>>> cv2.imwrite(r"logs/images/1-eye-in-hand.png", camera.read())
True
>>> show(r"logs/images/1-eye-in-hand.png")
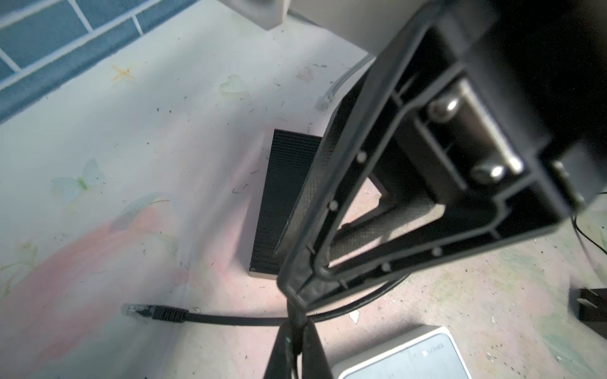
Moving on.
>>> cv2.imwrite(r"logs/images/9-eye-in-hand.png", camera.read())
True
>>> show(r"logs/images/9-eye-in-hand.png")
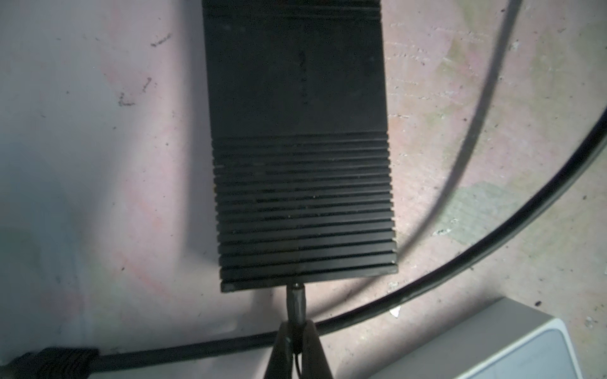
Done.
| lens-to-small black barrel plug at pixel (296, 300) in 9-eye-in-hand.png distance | 85 mm |
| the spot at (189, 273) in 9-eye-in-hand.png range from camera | 103 mm |
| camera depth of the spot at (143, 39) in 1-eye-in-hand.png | 297 mm |
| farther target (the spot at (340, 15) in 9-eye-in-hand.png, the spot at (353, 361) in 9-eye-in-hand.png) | The spot at (353, 361) in 9-eye-in-hand.png |
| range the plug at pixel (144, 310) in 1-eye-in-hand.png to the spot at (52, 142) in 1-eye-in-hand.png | 203 mm |
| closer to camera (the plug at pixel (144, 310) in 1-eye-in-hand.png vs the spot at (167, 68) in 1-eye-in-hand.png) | The plug at pixel (144, 310) in 1-eye-in-hand.png |
